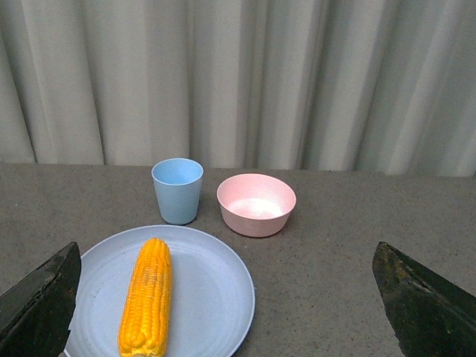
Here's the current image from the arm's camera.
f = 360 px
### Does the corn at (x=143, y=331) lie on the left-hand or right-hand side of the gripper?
Left

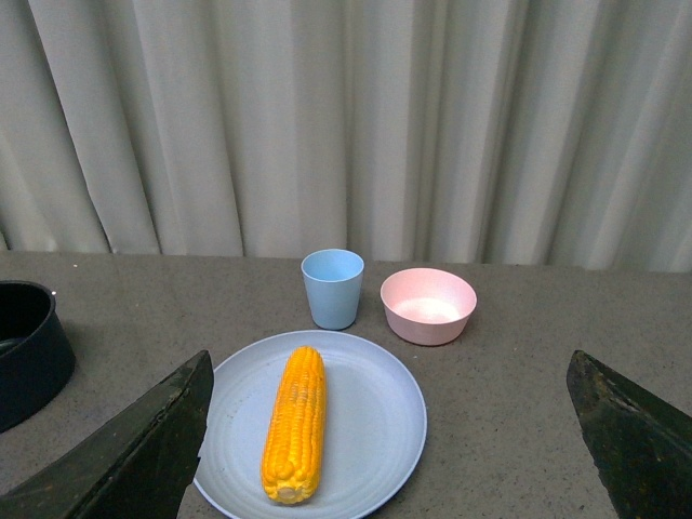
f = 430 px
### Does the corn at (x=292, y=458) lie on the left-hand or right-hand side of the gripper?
Left

